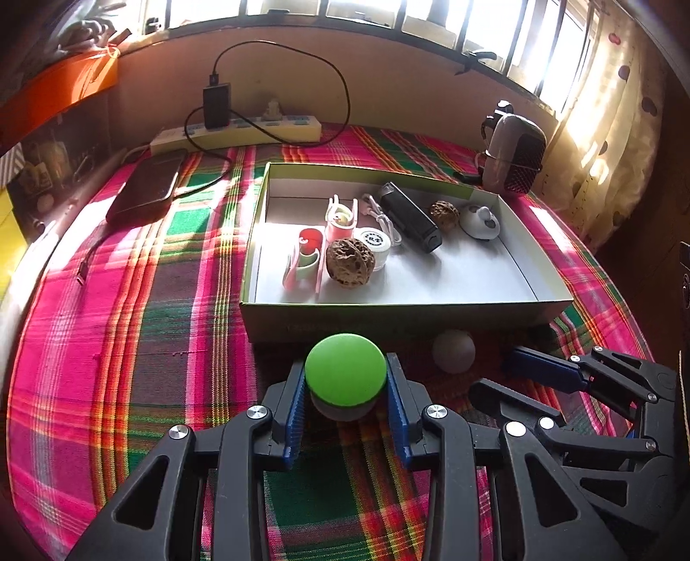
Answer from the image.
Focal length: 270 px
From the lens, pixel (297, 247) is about 0.161 m away.
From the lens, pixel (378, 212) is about 0.208 m away.
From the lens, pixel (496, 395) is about 0.109 m away.
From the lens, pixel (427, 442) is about 0.069 m away.
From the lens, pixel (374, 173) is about 0.216 m away.
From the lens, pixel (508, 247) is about 0.236 m away.
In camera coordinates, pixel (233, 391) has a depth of 0.119 m.
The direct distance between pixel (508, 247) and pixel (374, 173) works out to 0.156 m.
